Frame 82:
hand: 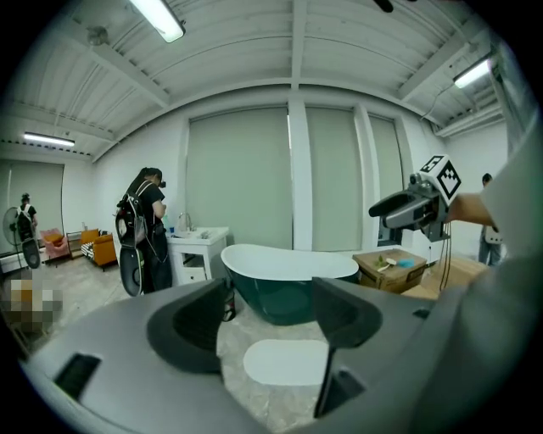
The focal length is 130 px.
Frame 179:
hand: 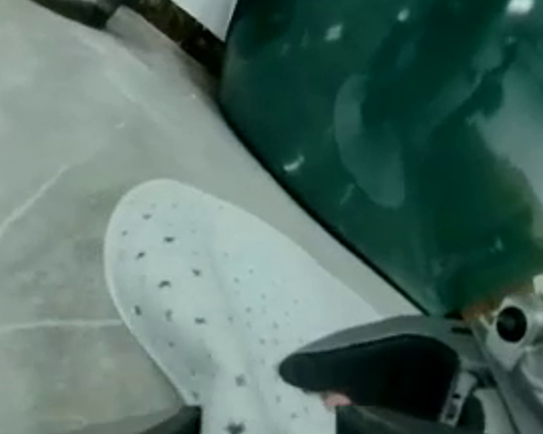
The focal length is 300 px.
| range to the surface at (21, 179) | 0.12 m |
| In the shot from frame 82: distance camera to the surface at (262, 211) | 1.68 m |
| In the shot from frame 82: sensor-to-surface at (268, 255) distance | 1.42 m |
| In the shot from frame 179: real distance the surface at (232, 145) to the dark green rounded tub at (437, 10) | 0.30 m |
